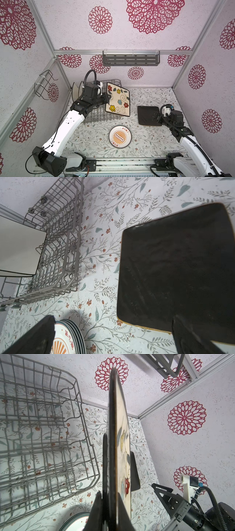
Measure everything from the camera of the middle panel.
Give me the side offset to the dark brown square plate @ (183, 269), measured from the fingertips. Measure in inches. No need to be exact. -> 5 inches to the right.
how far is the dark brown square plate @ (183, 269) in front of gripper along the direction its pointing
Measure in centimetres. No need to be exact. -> 12 centimetres.
